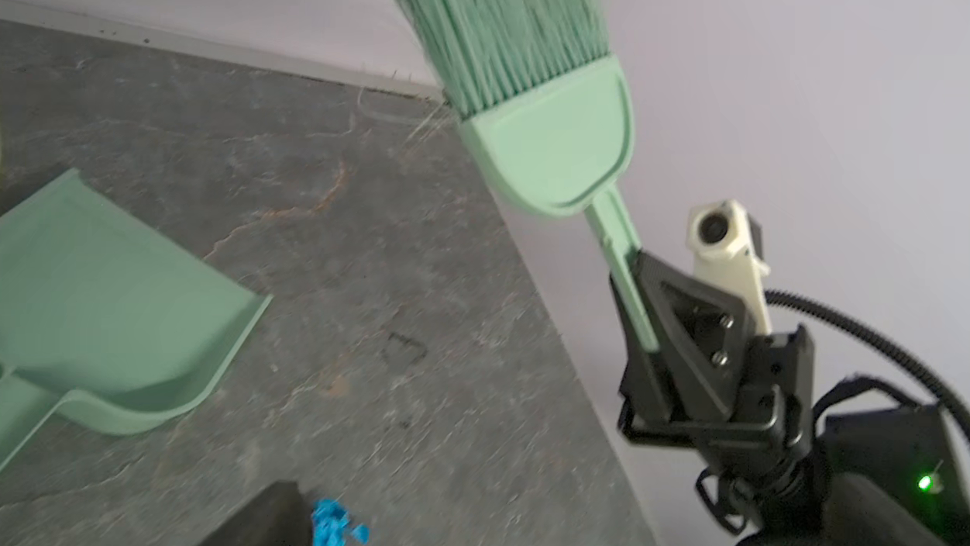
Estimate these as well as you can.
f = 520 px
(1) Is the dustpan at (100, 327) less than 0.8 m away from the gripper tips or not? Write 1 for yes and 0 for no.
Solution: 1
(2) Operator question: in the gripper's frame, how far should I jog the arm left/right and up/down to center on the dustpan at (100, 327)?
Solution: left 0.275 m, then down 0.112 m
